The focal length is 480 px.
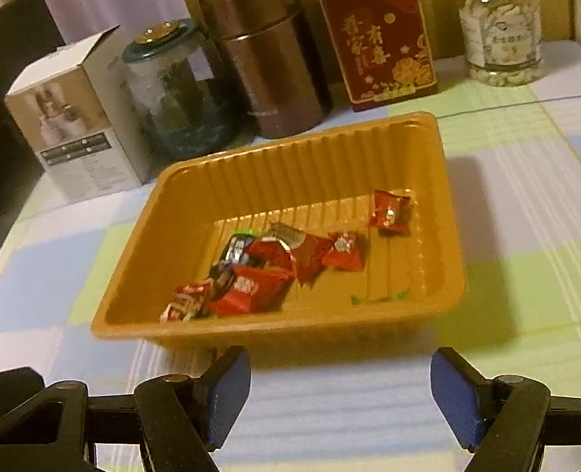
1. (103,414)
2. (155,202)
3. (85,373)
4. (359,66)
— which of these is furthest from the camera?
(359,66)

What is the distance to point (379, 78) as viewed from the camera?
1.723 ft

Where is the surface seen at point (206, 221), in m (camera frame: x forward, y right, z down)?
(0.488, -0.086, -0.015)

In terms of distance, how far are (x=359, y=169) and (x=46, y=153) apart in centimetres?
41.0

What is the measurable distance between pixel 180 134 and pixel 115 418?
1.682 feet

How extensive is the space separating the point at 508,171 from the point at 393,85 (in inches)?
7.36

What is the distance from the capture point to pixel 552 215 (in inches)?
14.00

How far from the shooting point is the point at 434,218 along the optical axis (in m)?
0.322

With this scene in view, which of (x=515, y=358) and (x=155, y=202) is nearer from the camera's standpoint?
(x=515, y=358)

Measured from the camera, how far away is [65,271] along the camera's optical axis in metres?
0.520

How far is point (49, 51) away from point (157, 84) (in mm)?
548

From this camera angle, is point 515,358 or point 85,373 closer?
point 515,358

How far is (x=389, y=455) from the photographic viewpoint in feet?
0.881

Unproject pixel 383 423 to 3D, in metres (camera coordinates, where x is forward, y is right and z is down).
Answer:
(0.286, 0.057, 0.119)

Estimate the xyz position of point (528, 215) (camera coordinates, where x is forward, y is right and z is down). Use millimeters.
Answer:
(364, 195, -17)

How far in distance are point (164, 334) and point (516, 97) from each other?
1.447ft

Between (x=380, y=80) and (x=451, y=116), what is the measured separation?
0.092 meters

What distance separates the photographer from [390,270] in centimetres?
37.3

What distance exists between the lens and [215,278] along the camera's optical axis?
0.397m

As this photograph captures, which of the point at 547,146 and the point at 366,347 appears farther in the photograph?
the point at 547,146

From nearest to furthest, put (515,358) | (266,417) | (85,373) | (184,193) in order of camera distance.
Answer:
1. (515,358)
2. (266,417)
3. (85,373)
4. (184,193)

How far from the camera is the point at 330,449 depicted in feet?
0.934

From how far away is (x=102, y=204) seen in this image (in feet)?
1.960
